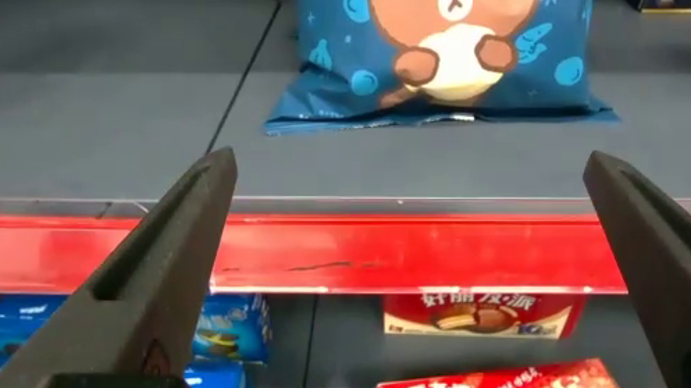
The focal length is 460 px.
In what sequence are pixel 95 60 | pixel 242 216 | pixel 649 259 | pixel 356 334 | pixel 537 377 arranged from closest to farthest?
pixel 649 259, pixel 242 216, pixel 95 60, pixel 537 377, pixel 356 334

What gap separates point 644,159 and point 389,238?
6.04 inches

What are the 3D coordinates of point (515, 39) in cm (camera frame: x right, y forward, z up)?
(10.2, 26.1, 9.2)

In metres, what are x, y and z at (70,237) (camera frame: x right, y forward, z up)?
(-0.141, 0.246, -0.022)

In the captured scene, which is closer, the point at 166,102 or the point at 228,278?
the point at 228,278

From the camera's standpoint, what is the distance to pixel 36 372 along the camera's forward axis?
2.67 inches

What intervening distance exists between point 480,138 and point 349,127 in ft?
0.264

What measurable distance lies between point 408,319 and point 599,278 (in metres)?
0.419

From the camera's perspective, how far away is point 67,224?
9.63 inches

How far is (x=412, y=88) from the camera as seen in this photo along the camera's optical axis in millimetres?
273

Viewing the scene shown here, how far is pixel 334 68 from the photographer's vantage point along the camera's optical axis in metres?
0.268

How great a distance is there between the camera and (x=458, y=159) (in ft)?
0.834

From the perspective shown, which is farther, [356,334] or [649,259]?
[356,334]

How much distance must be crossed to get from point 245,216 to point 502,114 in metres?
0.170

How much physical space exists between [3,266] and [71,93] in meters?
0.132

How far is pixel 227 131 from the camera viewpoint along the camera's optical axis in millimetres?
286

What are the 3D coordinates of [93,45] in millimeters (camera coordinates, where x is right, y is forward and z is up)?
(-209, 390, 125)

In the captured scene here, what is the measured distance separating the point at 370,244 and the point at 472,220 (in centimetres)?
5.4

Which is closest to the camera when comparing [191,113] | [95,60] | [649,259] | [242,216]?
[649,259]

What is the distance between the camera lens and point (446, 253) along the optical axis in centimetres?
23.5

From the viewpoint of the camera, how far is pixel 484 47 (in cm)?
26.5

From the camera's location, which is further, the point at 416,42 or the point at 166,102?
the point at 166,102

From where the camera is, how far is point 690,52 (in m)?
0.339
